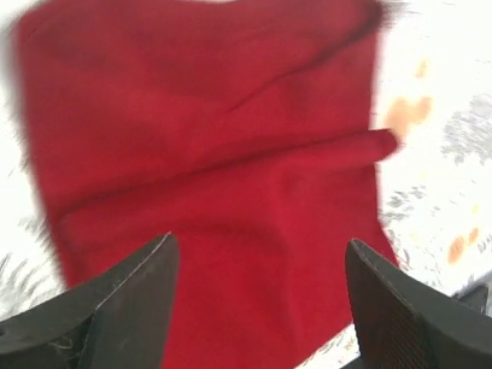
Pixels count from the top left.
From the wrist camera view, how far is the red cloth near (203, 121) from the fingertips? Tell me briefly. Approximately 155 millimetres.
